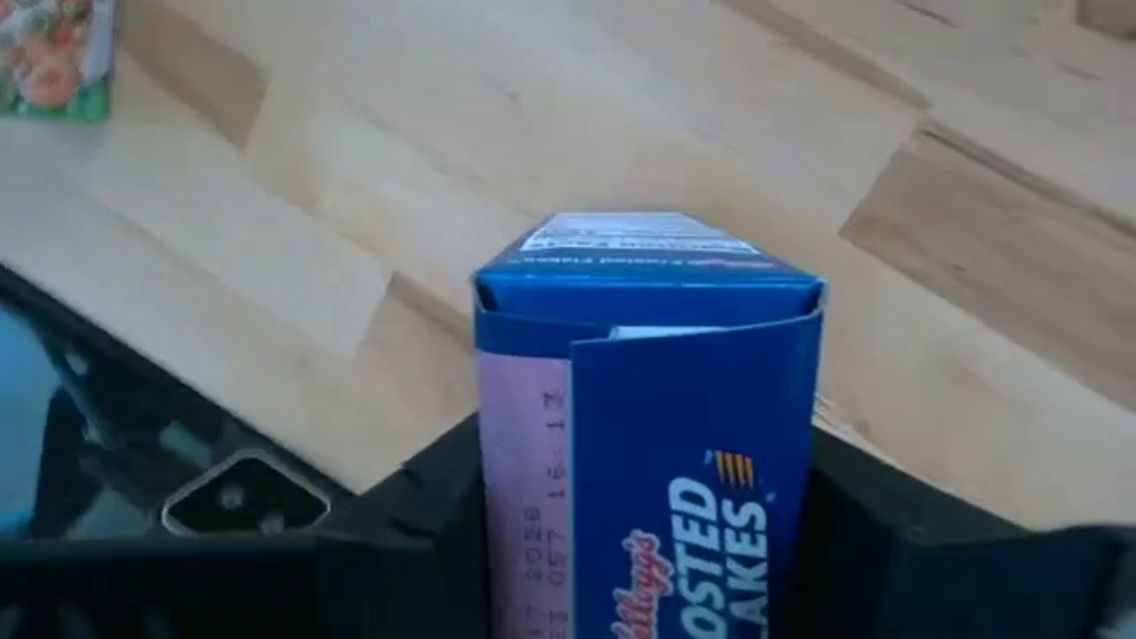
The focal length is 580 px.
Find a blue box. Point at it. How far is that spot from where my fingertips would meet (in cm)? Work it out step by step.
Where the fingertips would meet: pixel (635, 417), depth ≈ 10.9 cm
Blue box: pixel (648, 327), depth ≈ 6.5 cm
Forward = object depth − fingertip depth = 6.5 − 10.9 = -4.4 cm
Right of the fingertips ≈ -0.3 cm
Down from the fingertips ≈ -1.8 cm
Total distance = √(forward² + right² + down²) = √((-4.4)² + (-0.3)² + (-1.8)²) = 4.8 cm
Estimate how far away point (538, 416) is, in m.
0.068
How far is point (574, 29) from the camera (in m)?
0.174
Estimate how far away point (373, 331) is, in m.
0.216
